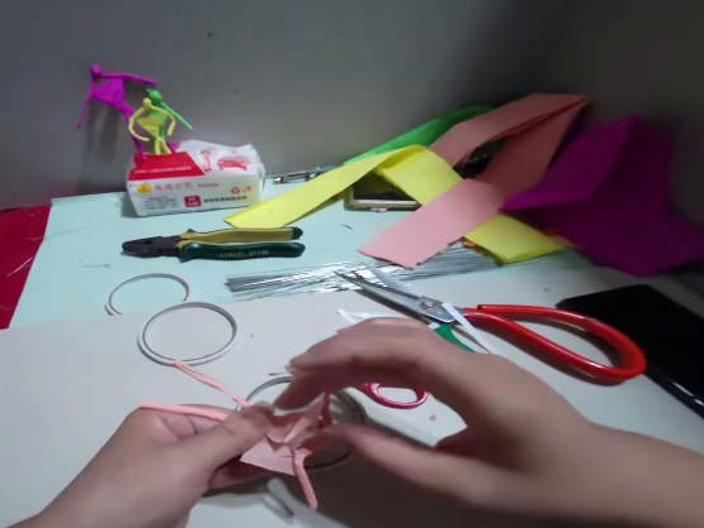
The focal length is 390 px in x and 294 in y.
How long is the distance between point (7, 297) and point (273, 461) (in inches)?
14.60

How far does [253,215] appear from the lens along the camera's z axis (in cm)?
49.6

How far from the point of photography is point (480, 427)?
0.480 feet

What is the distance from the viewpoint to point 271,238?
0.45 m

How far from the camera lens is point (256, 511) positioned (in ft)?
0.63

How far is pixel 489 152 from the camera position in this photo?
0.60 meters

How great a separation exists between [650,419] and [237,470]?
0.26m

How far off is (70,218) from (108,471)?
473mm

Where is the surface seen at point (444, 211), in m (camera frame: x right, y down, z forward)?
(0.090, -0.070, 0.508)

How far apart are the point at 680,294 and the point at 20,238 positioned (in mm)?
667

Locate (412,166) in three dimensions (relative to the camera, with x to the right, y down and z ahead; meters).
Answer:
(0.062, -0.151, 0.567)

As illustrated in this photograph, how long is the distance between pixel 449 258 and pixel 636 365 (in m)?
0.18

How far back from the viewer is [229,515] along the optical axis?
18.7cm

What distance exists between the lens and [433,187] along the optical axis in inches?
21.51

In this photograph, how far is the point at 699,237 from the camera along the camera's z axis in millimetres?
457

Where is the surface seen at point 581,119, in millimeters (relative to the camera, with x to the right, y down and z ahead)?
(218, -188, 558)

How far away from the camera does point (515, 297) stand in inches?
15.02

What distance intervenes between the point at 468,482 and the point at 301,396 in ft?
0.24
